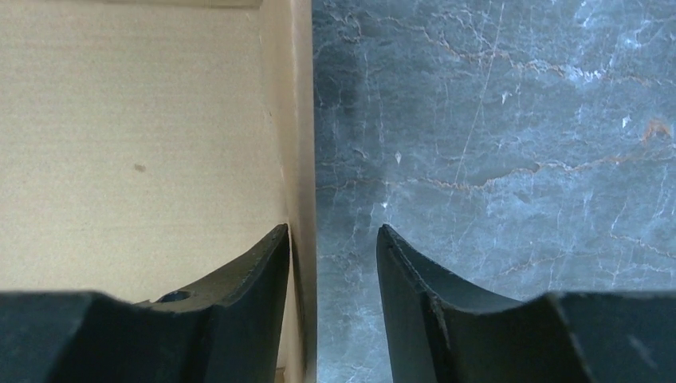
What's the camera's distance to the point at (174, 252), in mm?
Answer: 161 millimeters
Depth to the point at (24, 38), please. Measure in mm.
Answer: 124 millimeters
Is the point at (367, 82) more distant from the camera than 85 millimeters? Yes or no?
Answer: yes
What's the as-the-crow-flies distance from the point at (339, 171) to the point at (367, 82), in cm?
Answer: 4.2 centimeters
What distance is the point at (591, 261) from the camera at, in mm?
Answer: 206 millimeters
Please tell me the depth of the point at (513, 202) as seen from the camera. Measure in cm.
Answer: 18.3 centimeters
